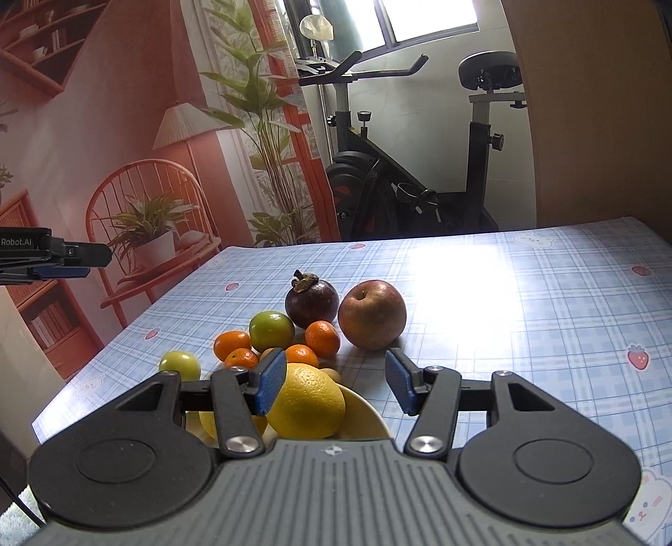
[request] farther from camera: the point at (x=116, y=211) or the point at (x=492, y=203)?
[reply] the point at (x=492, y=203)
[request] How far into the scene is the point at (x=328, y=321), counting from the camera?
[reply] 13.5 in
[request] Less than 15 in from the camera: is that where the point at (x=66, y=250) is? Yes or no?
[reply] yes
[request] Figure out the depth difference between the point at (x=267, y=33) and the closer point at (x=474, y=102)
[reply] 7.1 in
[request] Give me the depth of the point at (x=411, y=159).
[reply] 53.9 in
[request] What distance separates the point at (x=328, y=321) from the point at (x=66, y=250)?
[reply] 10.5 in
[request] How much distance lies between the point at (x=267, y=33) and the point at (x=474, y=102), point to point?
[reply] 32.9 in
